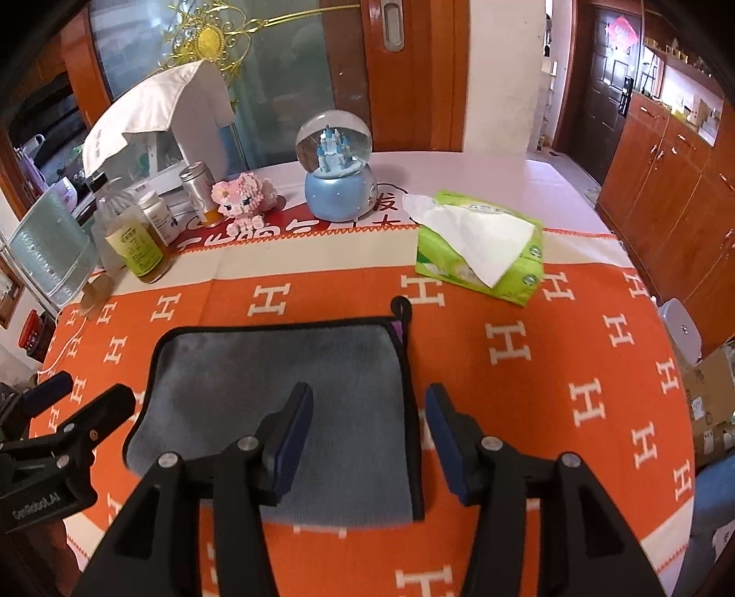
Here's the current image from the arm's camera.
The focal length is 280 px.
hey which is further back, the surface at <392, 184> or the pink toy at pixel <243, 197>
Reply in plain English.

As for the surface at <392, 184> and the pink toy at pixel <243, 197>, the farther away is the surface at <392, 184>.

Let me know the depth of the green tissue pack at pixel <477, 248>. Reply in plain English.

The green tissue pack at pixel <477, 248> sits 24.1 cm from the camera.

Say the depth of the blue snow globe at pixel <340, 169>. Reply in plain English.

From the viewpoint of this photo, the blue snow globe at pixel <340, 169> is 32.5 cm away.

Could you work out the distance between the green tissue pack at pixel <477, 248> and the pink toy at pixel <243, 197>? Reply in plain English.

A straight line from the green tissue pack at pixel <477, 248> to the pink toy at pixel <243, 197> would be 32.0 cm long.

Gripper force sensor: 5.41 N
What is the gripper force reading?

5.41 N

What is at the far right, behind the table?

There are brown wooden cabinets there.

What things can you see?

I can see a snow globe, a pink toy, a green tissue pack, some bottles, a grey cloth with black edging and an orange tablecloth with H shapes.

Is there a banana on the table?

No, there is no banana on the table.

